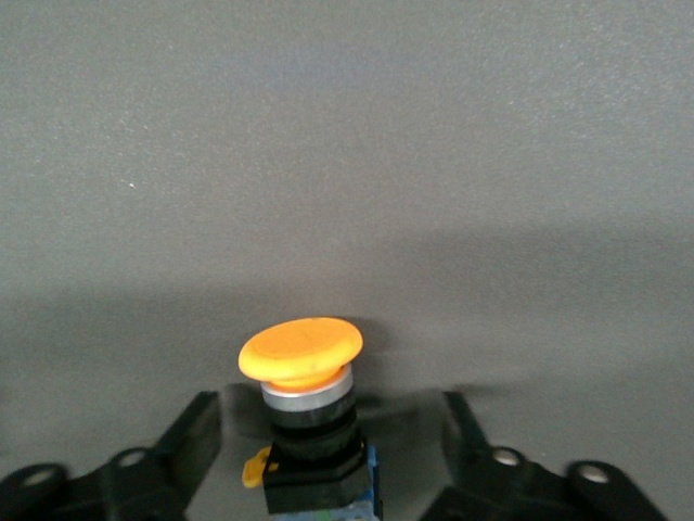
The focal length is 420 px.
Along its longest axis, how long is the yellow button @ (297, 355)?
Answer:
About 4.0 centimetres
